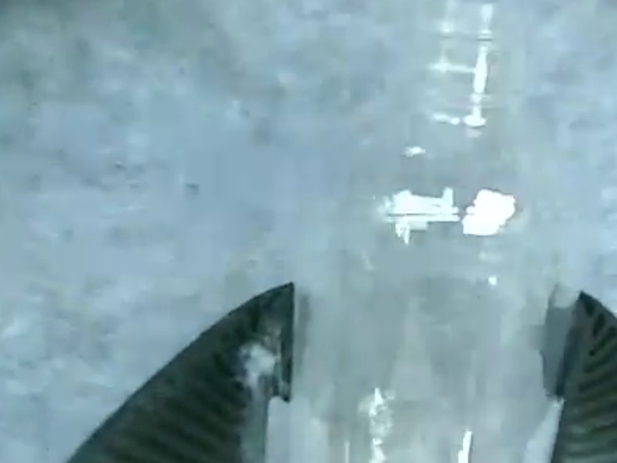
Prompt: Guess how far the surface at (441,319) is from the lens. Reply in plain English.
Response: The depth is 13.9 cm.

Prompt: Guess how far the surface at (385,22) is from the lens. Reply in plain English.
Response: The depth is 12.0 cm.

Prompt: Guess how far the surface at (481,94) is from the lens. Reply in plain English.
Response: The depth is 12.4 cm.

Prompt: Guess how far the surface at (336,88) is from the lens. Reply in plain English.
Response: The depth is 12.7 cm.

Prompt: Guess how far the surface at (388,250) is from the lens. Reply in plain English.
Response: The depth is 13.4 cm.

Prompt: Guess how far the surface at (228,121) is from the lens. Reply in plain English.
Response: The depth is 13.3 cm.

